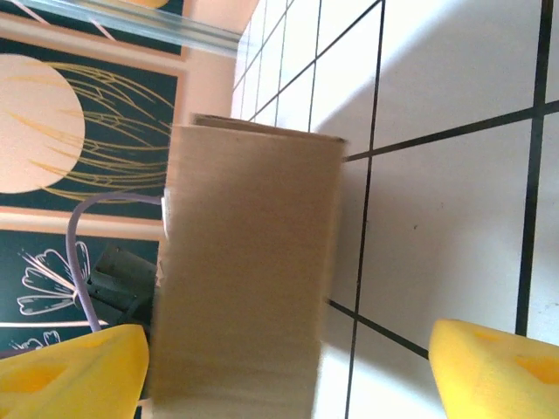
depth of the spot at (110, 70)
approx. 68.6 centimetres
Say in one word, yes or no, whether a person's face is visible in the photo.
No
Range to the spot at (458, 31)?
approx. 15.5 centimetres
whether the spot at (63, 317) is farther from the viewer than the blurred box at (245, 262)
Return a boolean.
true
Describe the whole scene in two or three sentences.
A brown, cardboard-like box stands on a surface of white tiles with dark grout lines, between two yellow gripper fingers at the bottom corners. On the left is a dark green patterned background with a pale round shape and thin yellow lines, crossed by pale strips. A purple cable curves past a dark object there.
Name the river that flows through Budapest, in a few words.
The Danube
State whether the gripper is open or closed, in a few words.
The gripper is open.
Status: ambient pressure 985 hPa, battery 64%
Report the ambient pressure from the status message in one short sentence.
The ambient pressure is 985 hPa.
